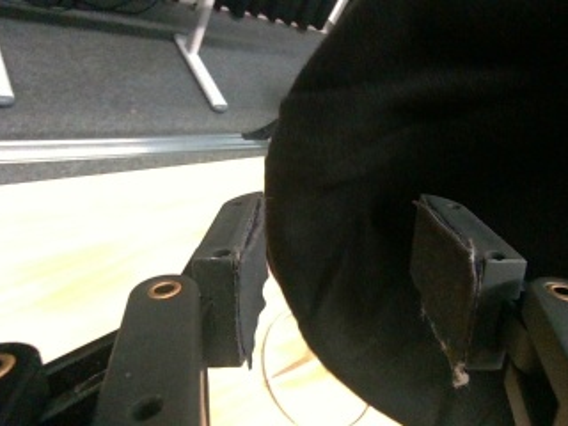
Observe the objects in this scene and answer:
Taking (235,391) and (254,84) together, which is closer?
(235,391)

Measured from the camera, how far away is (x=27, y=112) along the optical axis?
121.4 cm

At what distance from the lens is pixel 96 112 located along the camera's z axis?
133.2 cm

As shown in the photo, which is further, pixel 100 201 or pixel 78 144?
pixel 78 144

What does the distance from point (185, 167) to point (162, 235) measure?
0.115 meters

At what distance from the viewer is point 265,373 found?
1.258 ft

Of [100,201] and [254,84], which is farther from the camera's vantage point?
[254,84]

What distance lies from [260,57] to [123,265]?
6.408 feet

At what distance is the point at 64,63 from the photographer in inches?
56.11

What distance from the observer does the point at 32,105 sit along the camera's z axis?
48.77 inches

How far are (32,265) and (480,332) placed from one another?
382 millimetres

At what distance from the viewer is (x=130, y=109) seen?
1.415 meters

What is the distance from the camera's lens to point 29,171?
3.588 ft

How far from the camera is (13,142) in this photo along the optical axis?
111.9 centimetres

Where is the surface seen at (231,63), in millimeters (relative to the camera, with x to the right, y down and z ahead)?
(-260, -755, 1944)

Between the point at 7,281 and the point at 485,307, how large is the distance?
38.0 centimetres

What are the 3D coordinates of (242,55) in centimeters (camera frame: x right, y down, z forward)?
(-21.7, -83.1, 204.0)
